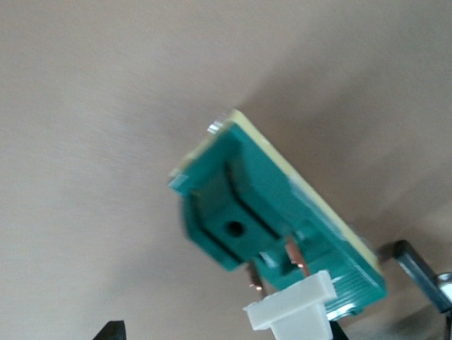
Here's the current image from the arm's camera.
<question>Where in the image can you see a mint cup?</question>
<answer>no mint cup in this image</answer>
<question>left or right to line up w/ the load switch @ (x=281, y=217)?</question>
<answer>right</answer>
